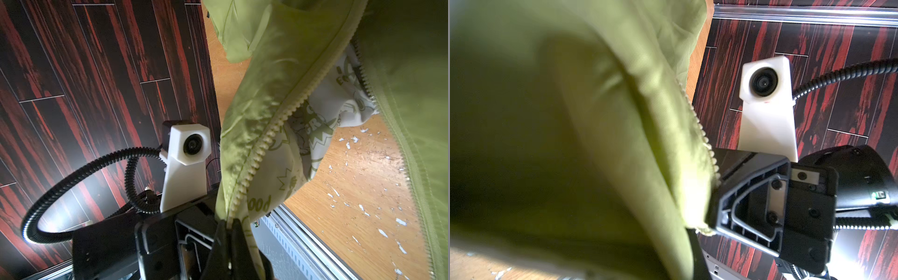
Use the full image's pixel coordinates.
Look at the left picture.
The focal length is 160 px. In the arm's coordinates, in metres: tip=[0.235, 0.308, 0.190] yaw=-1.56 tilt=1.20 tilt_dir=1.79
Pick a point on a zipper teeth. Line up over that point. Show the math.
Zipper teeth: pixel (266, 138)
Where the gripper would land: (401, 148)
Offset right in the image ≈ -0.013 m
Offset up in the image ≈ 0.046 m
Image right, in the arm's axes = (cos(yaw), sin(yaw)) = (cos(-1.56), sin(-1.56)) = (0.011, -1.000)
Image up, in the arm's axes = (-sin(yaw), cos(yaw)) = (1.000, 0.011)
Move = offset right × image right + offset up × image up = -0.013 × (0.011, -1.000) + 0.046 × (1.000, 0.011) = (0.046, 0.014) m
Target = tip + move = (0.235, 0.308) + (0.046, 0.014) = (0.281, 0.322) m
Distance to move = √(0.046² + 0.014²) = 0.048 m
Already lined up (within 0.02 m)? 0.048 ≥ 0.02, so no
